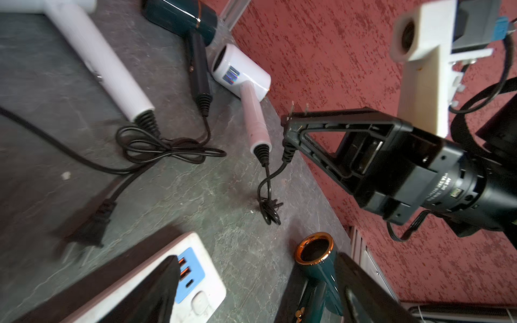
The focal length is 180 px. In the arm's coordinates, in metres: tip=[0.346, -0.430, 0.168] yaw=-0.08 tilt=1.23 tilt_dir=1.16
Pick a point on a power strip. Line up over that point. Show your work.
Power strip: pixel (202, 290)
Spot straight below the gripper: (157, 282)
Error right in the picture ≈ 0.037 m
Error up in the picture ≈ -0.006 m
Picture right, in the arm's axes = (cos(yaw), sin(yaw)) = (cos(-0.08), sin(-0.08)) = (0.997, -0.080)
Picture up, in the arm's axes = (-sin(yaw), cos(yaw)) = (0.080, 0.997)
Move = error right × picture right + error up × picture up = 0.037 × (0.997, -0.080) + (-0.006) × (0.080, 0.997) = (0.036, -0.009) m
New position = tip + move = (0.346, -0.430) + (0.036, -0.009) = (0.382, -0.439) m
Distance to move = √(0.036² + (-0.009)²) = 0.037 m
Lined up before moving (within 0.02 m)? 0.037 ≥ 0.02, so no
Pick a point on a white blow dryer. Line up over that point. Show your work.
White blow dryer: pixel (236, 71)
Spot straight below the gripper: (157, 282)
Error right in the picture ≈ 0.025 m
Error up in the picture ≈ 0.314 m
Picture right, in the arm's axes = (cos(yaw), sin(yaw)) = (cos(-0.08), sin(-0.08)) = (0.997, -0.080)
Picture up, in the arm's axes = (-sin(yaw), cos(yaw)) = (0.080, 0.997)
Move = error right × picture right + error up × picture up = 0.025 × (0.997, -0.080) + 0.314 × (0.080, 0.997) = (0.050, 0.311) m
New position = tip + move = (0.346, -0.430) + (0.050, 0.311) = (0.396, -0.119) m
Distance to move = √(0.050² + 0.311²) = 0.315 m
Lined up before moving (within 0.02 m)? 0.315 ≥ 0.02, so no
